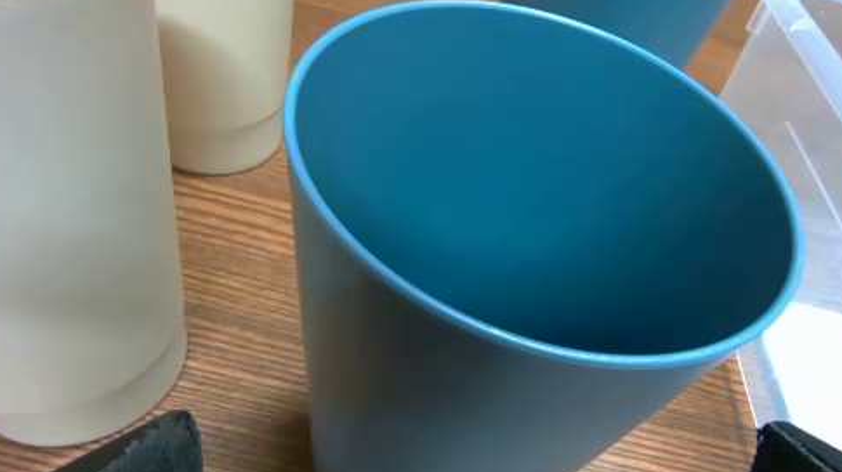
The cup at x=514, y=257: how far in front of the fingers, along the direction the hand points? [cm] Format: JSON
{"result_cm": 7.7}

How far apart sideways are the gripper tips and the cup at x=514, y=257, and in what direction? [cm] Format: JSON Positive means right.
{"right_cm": 1.1}

